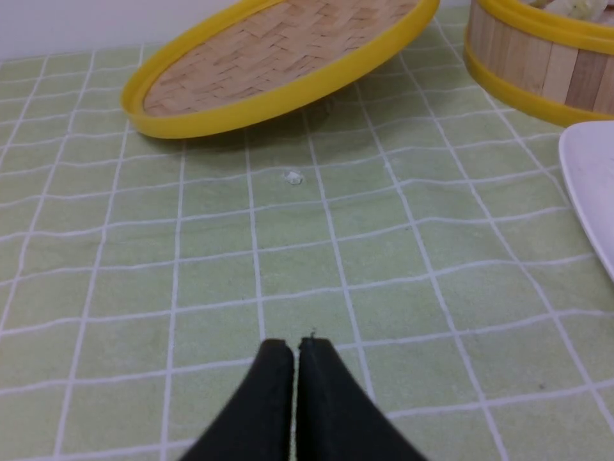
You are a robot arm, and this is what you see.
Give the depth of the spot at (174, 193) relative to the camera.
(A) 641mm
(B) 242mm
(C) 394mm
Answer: (C) 394mm
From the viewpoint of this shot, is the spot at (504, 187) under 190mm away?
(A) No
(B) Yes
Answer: (A) No
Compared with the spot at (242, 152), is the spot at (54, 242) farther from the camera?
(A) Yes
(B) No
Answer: (B) No
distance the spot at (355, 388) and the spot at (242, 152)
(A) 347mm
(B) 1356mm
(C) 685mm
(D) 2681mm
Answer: (A) 347mm
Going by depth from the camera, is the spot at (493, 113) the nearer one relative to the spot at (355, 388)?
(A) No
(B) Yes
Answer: (A) No
